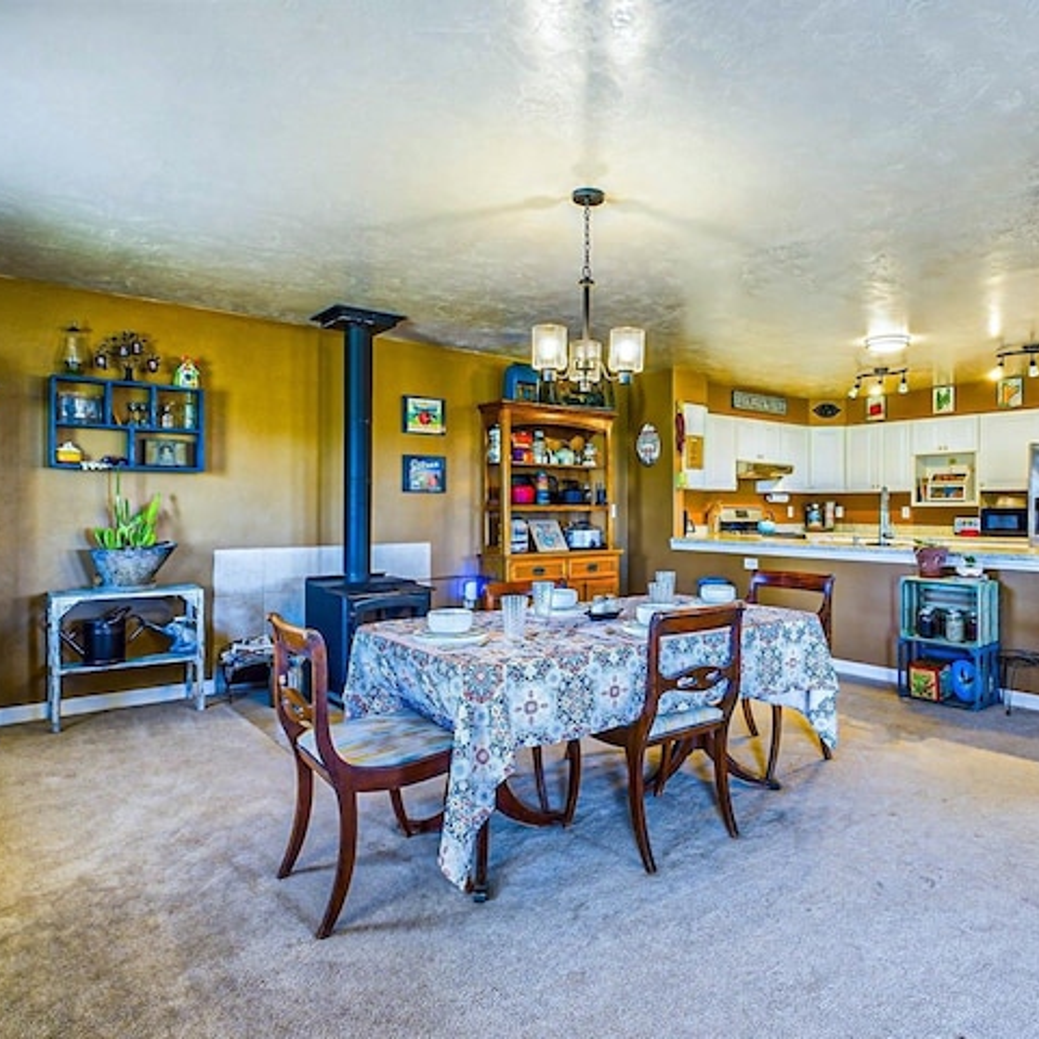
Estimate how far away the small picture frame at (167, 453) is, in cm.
480.5
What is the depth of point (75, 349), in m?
4.453
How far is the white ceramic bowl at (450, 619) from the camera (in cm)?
271.1
